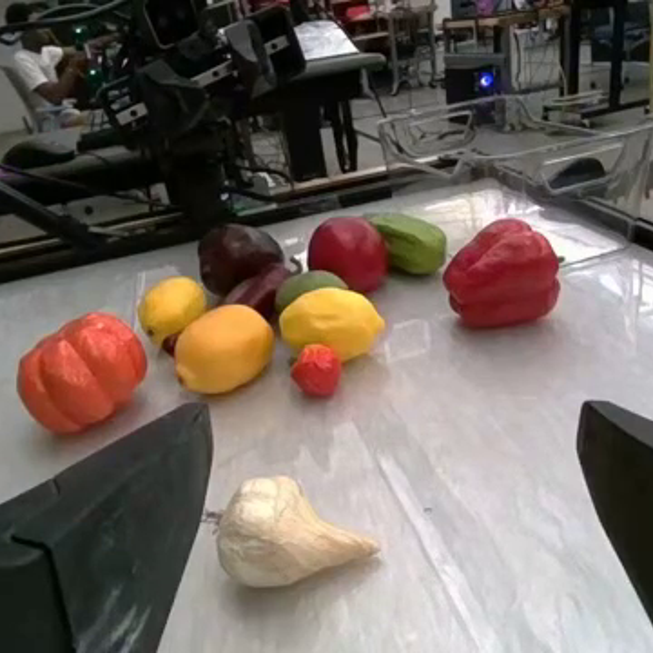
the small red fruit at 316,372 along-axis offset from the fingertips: 24.3 cm
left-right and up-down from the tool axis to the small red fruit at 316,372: 2.5 cm left, 9.9 cm down
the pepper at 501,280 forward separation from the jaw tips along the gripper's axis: 29.1 cm
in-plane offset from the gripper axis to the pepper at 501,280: 9.9 cm right, 5.2 cm down
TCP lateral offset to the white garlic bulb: 3.5 cm left
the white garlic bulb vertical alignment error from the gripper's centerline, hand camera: 11.4 cm down
